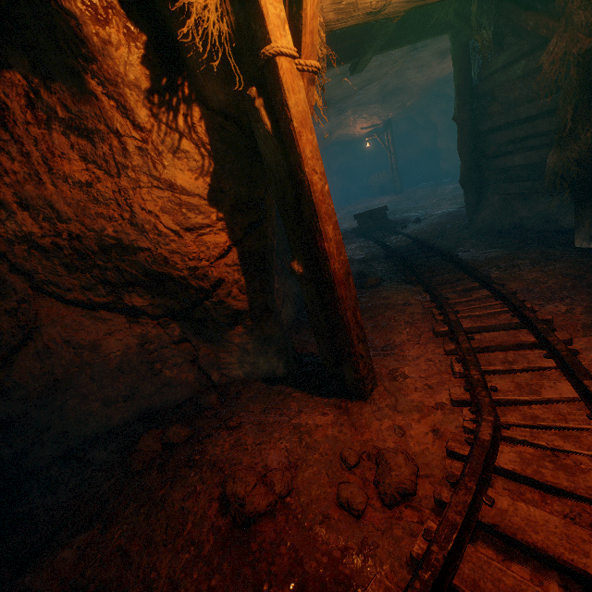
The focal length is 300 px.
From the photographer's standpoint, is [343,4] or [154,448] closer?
[154,448]

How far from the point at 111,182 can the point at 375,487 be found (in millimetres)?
3388

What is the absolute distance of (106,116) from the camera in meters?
2.51

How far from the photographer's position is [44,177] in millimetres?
2680

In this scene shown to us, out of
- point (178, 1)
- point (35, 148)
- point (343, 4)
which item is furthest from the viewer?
point (343, 4)

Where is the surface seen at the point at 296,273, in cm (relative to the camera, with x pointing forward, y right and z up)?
(271, 0, 21)

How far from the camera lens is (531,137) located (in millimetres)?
5707

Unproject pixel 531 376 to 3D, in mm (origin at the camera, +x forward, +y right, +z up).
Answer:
(2604, 2071, -704)

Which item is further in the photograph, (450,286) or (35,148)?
(450,286)

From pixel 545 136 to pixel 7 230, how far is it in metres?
7.73

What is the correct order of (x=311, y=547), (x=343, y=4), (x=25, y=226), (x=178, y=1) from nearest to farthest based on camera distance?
1. (x=311, y=547)
2. (x=178, y=1)
3. (x=25, y=226)
4. (x=343, y=4)

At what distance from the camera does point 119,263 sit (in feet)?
9.95

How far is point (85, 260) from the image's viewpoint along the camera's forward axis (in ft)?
9.94

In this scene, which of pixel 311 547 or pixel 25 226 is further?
pixel 25 226

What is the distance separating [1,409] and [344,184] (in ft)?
93.6

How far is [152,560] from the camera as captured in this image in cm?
203

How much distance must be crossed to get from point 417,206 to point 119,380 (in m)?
13.3

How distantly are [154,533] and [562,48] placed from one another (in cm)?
716

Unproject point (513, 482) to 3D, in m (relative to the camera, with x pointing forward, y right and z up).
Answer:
(1.91, 1.40, -1.20)

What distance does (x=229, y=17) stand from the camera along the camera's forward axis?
2092 millimetres

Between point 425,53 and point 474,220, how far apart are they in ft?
19.7

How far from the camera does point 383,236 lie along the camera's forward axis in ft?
30.6

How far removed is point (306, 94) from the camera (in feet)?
7.39
